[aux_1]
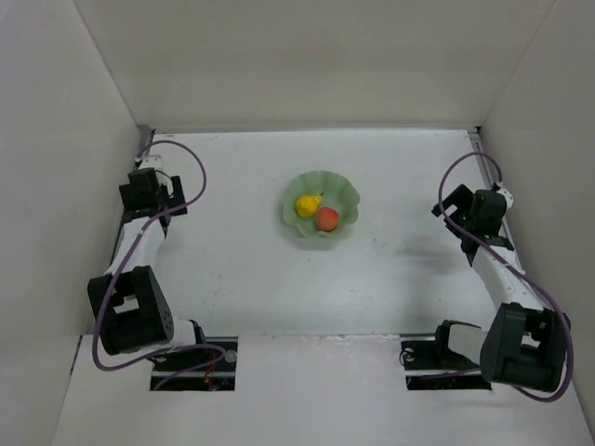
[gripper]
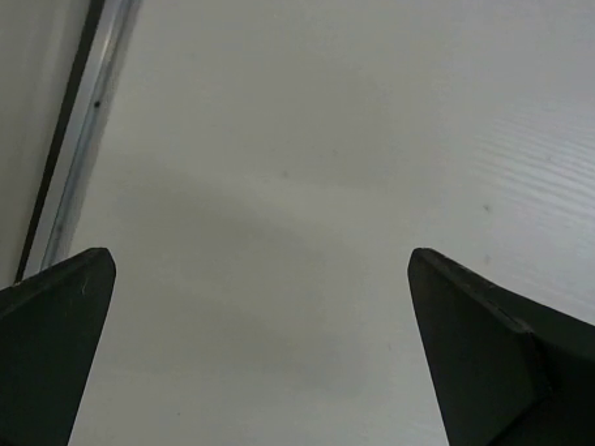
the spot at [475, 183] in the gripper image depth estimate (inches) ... 9.6
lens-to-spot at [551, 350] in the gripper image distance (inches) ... 3.0
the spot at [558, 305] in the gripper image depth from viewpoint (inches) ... 9.5
